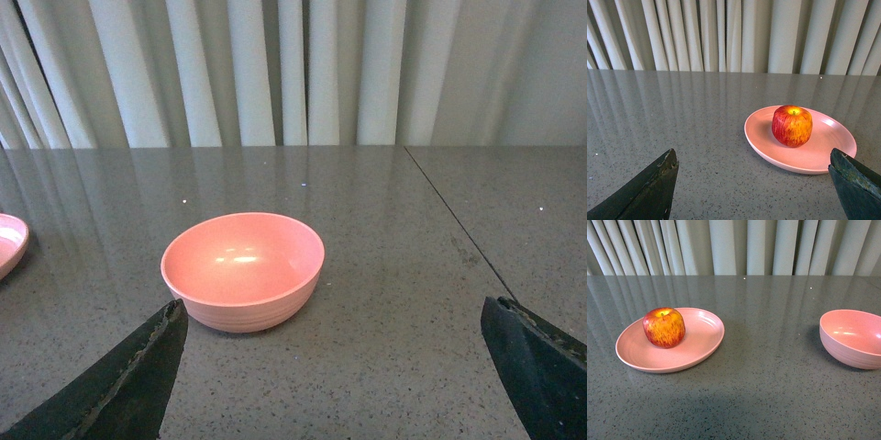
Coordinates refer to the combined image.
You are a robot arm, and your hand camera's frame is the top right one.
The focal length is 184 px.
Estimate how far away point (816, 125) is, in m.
0.385
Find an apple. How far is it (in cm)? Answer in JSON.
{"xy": [792, 126], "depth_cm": 29.7}
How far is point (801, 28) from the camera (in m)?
0.658
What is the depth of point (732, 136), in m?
0.364
